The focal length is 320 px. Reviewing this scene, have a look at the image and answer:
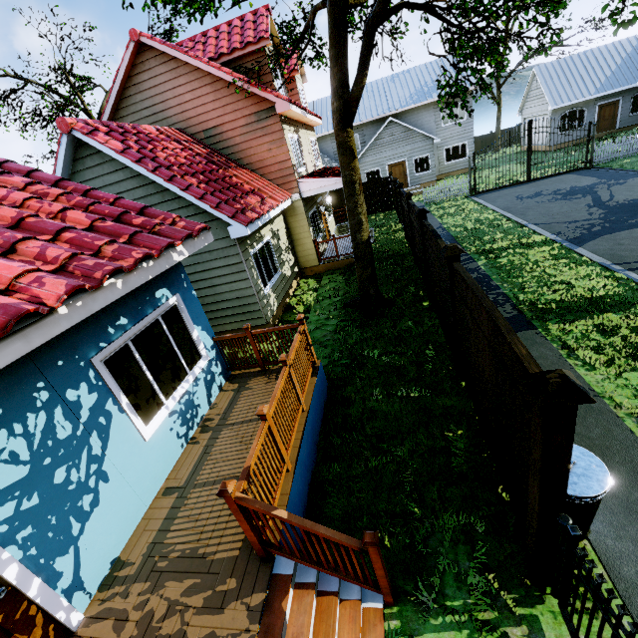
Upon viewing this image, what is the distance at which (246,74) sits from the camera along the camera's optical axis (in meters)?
11.0

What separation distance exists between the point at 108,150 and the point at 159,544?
843 cm

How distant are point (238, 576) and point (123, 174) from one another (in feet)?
29.8

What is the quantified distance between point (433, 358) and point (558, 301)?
3660 millimetres

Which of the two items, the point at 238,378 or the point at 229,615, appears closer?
the point at 229,615

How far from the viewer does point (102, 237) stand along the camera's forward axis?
4.05 metres

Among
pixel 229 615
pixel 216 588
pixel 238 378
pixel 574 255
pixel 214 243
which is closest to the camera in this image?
pixel 229 615

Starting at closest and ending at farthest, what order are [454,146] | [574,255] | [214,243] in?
[214,243], [574,255], [454,146]

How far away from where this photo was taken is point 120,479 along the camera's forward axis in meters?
3.98

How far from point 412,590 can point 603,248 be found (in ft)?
36.7

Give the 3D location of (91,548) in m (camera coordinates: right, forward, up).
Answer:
(-2.51, 3.51, -2.53)

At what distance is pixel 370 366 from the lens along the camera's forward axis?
7062 mm

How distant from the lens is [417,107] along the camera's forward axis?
27031 mm

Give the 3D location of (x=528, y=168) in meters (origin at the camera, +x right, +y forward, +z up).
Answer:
(13.10, 19.92, 9.37)

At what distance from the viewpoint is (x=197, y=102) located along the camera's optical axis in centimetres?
1158

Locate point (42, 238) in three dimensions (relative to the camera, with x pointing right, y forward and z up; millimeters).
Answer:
(-3303, 3809, 958)

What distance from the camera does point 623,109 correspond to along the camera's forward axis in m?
25.4

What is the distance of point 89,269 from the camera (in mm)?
3449

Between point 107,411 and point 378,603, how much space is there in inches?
148

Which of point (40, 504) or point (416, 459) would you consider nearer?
point (40, 504)

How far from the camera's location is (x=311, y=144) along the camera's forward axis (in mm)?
17078

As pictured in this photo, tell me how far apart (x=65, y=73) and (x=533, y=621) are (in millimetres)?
33388

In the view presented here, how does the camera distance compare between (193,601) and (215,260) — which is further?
(215,260)
